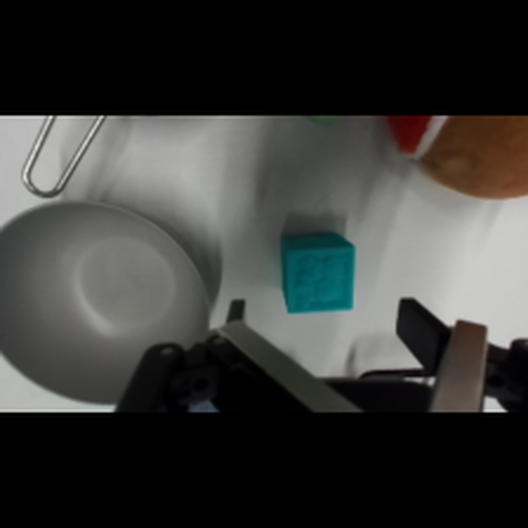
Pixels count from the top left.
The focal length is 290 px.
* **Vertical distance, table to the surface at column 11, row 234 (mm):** 53
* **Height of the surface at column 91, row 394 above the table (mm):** 48
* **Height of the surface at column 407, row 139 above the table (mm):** 30
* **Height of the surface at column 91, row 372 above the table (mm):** 30
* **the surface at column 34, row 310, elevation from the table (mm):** 25
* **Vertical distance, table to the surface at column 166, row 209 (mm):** 0
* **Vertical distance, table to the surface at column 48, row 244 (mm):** 23
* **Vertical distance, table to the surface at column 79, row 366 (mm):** 29
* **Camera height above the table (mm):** 264
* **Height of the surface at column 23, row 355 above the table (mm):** 46
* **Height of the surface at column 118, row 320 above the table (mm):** 0
